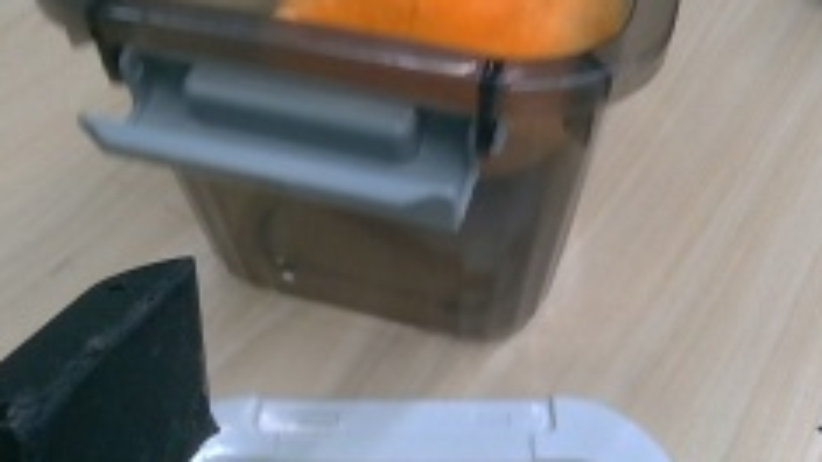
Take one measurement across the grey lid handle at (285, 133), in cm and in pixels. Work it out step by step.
True size ≈ 8.7 cm
Edges: (134, 98), (474, 178)
Apparent size = √((474 - 134)² + (178 - 98)²) = 349 px
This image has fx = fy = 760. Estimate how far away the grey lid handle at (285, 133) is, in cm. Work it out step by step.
Depth = focal length · true size / apparent size = 760 · 8.7 / 349 = 18.9 cm
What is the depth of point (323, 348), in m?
0.27
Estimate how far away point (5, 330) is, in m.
0.27
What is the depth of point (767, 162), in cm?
33.2
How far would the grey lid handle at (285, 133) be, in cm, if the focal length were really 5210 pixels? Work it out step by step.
Depth = focal length · true size / apparent size = 5210 · 8.7 / 349 = 129.9 cm
